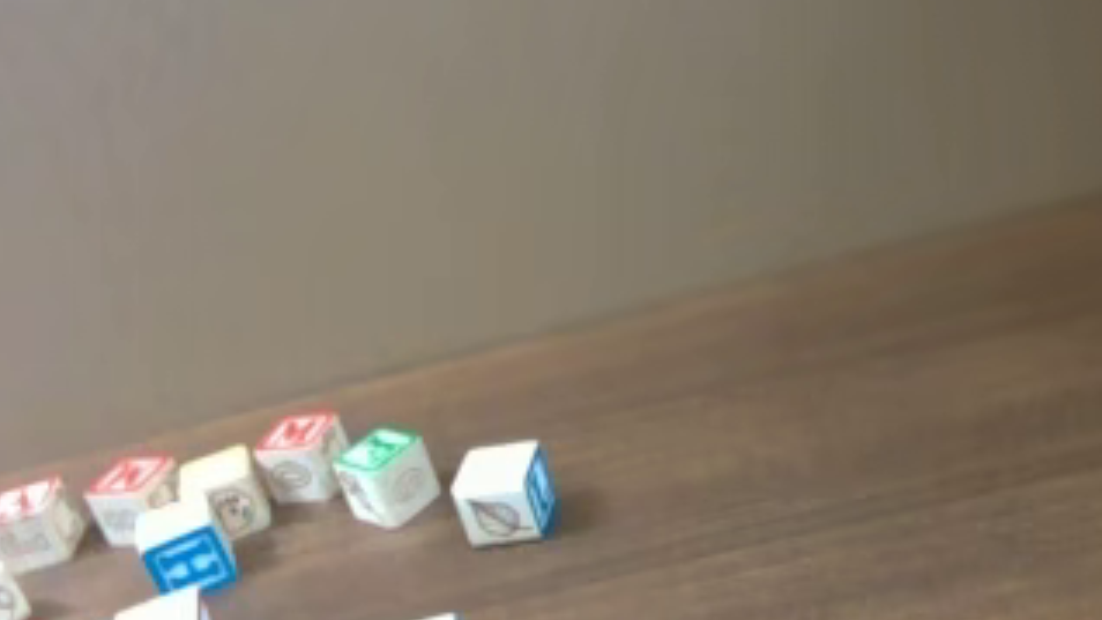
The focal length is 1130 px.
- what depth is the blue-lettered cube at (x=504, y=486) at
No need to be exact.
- 0.44 metres
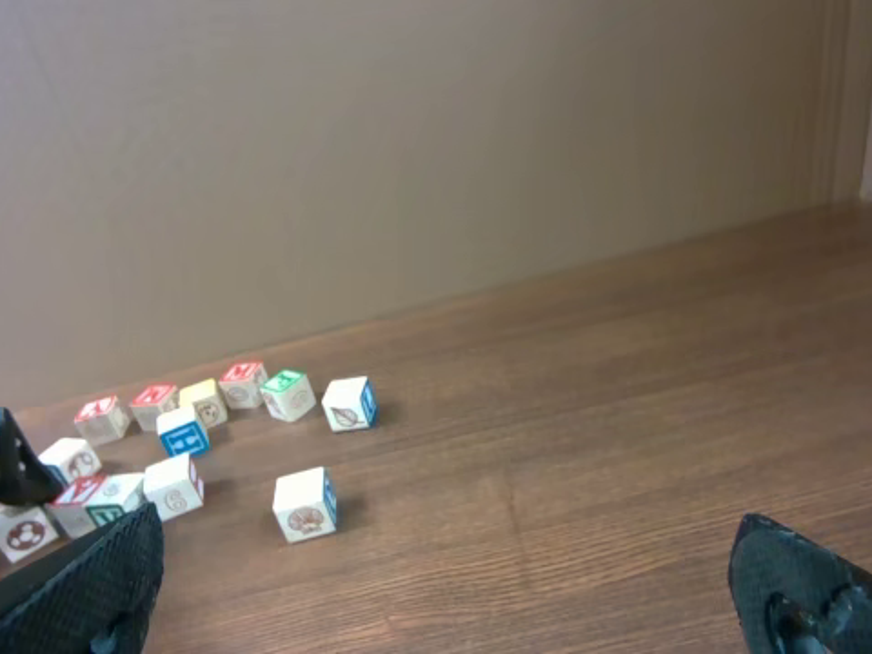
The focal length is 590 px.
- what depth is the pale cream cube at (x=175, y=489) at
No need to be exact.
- 0.40 metres
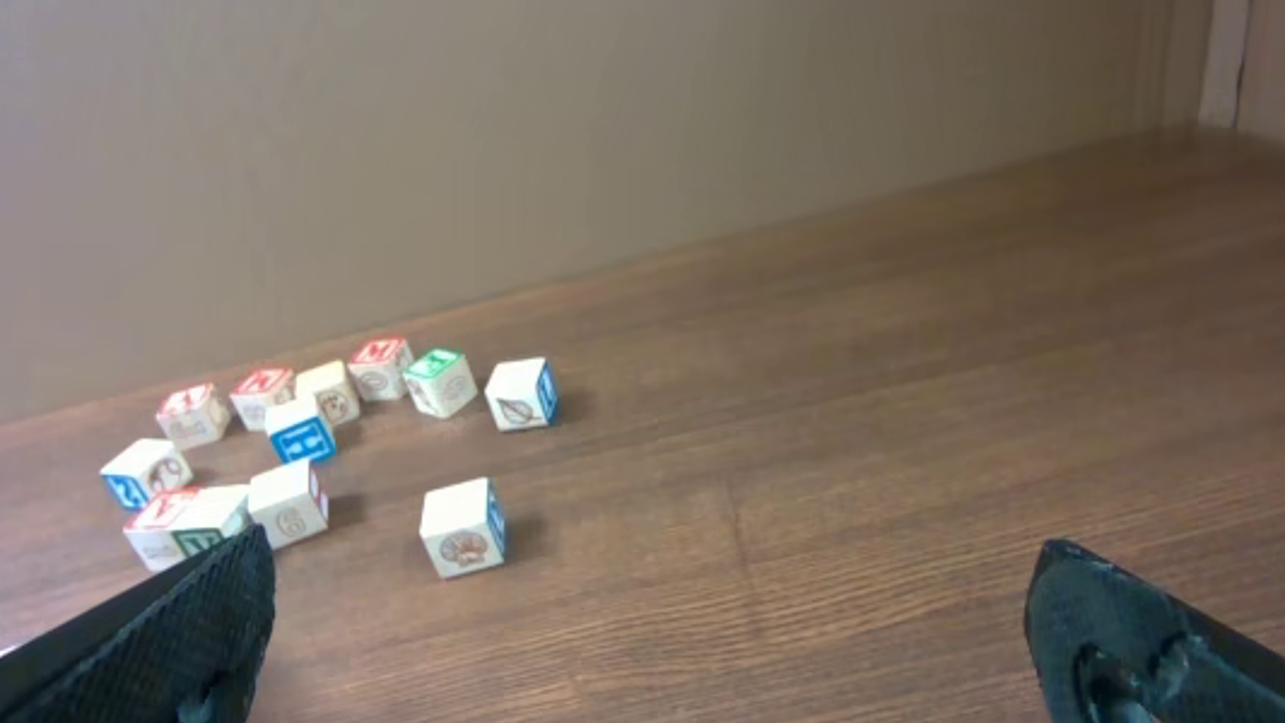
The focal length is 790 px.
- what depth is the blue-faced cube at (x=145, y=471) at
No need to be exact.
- 0.45 metres
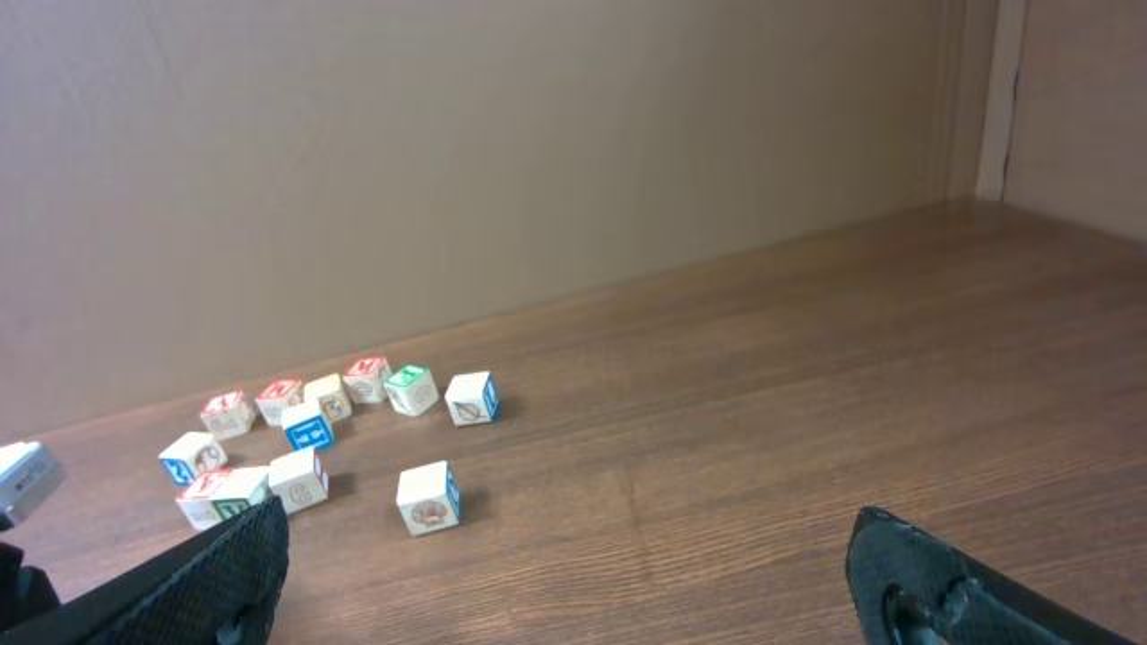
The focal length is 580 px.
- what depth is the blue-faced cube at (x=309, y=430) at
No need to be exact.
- 0.46 metres
